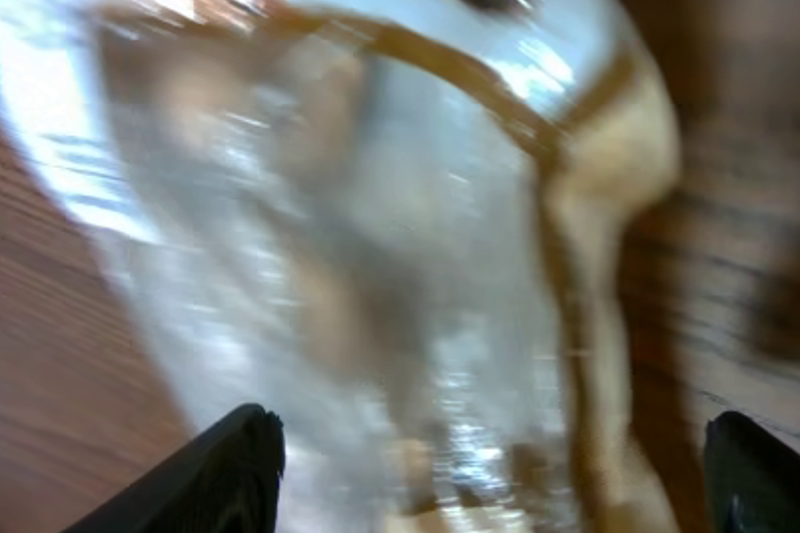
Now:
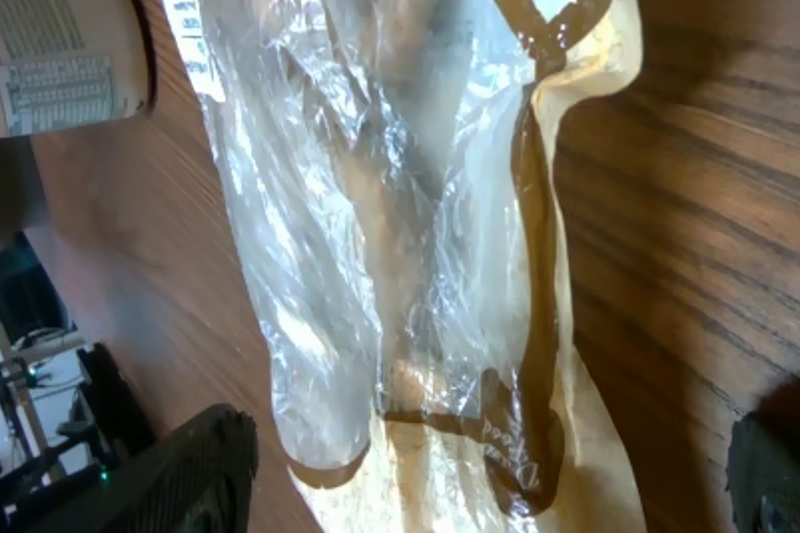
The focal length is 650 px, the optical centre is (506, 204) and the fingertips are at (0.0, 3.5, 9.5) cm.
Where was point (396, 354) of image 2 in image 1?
[406, 450]
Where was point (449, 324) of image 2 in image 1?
[462, 408]
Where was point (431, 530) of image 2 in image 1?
out of view
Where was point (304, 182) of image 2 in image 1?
[271, 309]
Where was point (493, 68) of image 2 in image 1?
[487, 173]
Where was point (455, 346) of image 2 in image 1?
[474, 427]
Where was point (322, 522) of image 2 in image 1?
out of view
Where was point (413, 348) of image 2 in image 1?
[424, 439]
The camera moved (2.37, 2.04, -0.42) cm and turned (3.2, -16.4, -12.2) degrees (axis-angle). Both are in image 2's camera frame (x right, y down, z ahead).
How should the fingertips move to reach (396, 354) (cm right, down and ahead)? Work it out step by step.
Same point in image 1: (406, 450)
Lens distortion: small
Without the rotation = (406, 450) rotated by (-3.2, 16.4, 12.2) degrees = (538, 481)
Shift in x = 538 - 396 = 142 px
Pixels from centre = 538 - 506 = 32 px
Depth = (focal length · move right - pixels from centre · move ahead) / shift = (650 · 2.37 - 32 · (-0.42)) / 142 = (1540.5 - (-13.44)) / 142 = 1553.94 / 142 = 10.9 cm
Right of the camera = (x - centre x) · depth / focal length = (396 - 506) · 10.9 / 650 = -1.8 cm
Down from the camera = (y - centre y) · depth / focal length = (354 - 204) · 10.9 / 650 = 2.5 cm
From the fingertips = (right, down, depth) - fingertips = (-1.8, 2.5, 10.9) - (0.0, 3.5, 9.5) = (-1.8, -1.0, 1.4) cm
Is that point where the fingertips would close? no
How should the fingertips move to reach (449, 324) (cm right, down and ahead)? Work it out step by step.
Same point in image 1: (462, 408)
Lens distortion: small
Without the rotation = (462, 408) rotated by (-3.2, 16.4, 12.2) degrees = (602, 457)
Shift in x = 602 - 449 = 153 px
Pixels from centre = 602 - 506 = 96 px
Depth = (focal length · move right - pixels from centre · move ahead) / shift = (650 · 2.37 - 96 · (-0.42)) / 153 = (1540.5 - (-40.32)) / 153 = 1580.82 / 153 = 10.3 cm
Right of the camera = (x - centre x) · depth / focal length = (449 - 506) · 10.3 / 650 = -0.9 cm
Down from the camera = (y - centre y) · depth / focal length = (324 - 204) · 10.3 / 650 = 1.9 cm
From the fingertips = (right, down, depth) - fingertips = (-0.9, 1.9, 10.3) - (0.0, 3.5, 9.5) = (-0.9, -1.6, 0.8) cm
Is that point where the fingertips would close? maybe
